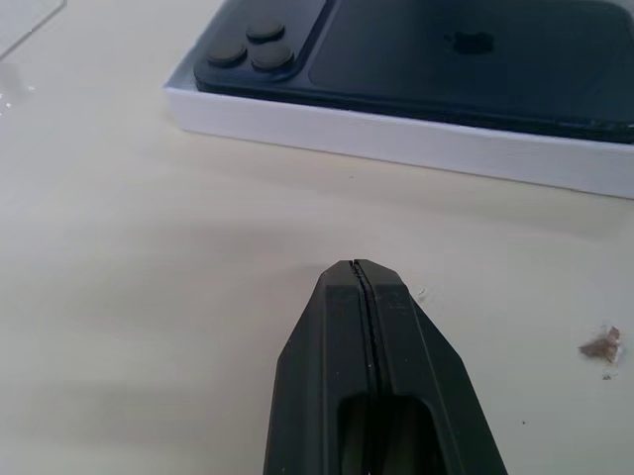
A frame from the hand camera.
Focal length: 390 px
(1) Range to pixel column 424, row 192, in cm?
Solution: The depth is 12.6 centimetres.
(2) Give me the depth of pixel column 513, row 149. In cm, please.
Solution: Somewhere near 11.6 centimetres.
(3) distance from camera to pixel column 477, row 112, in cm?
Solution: I'd say 11.5 centimetres.
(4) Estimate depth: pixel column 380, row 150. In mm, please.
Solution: Looks like 132 millimetres.
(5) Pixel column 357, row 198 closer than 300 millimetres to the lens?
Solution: Yes
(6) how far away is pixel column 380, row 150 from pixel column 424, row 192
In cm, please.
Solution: Roughly 2.0 centimetres in a straight line.
